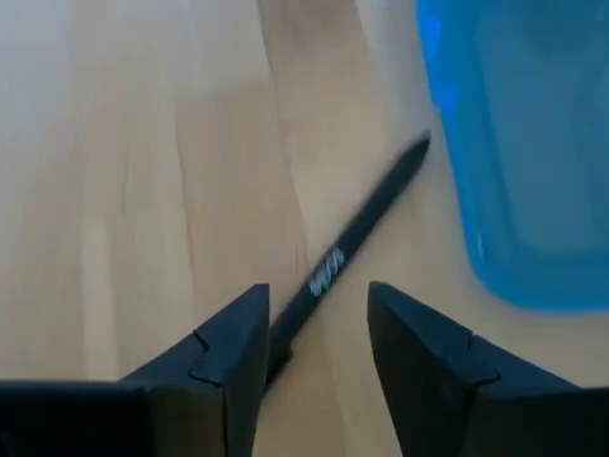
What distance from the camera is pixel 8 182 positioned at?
0.179 metres

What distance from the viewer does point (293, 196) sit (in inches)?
6.76

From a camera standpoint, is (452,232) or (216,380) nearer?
(216,380)

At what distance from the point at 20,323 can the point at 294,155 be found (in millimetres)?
133

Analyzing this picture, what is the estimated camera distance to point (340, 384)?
14.8 centimetres

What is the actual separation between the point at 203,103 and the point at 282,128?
4.0 centimetres

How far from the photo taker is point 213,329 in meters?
0.076

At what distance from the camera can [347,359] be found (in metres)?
0.151

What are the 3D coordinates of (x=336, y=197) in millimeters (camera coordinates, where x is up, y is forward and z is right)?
(13, 171, 13)

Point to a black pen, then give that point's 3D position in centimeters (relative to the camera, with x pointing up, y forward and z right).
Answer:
(353, 239), at (-0.4, 16.3, 1.9)

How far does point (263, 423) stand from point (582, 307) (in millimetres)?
135

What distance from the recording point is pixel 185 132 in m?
0.183

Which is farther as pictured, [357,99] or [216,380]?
[357,99]

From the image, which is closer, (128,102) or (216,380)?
(216,380)

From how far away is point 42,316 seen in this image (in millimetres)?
160

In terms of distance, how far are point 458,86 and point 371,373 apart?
126 millimetres

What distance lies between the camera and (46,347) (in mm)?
156

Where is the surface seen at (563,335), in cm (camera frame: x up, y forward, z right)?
(-3.9, 15.1, 9.3)

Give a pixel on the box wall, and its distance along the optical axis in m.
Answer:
[533, 151], 0.172 m
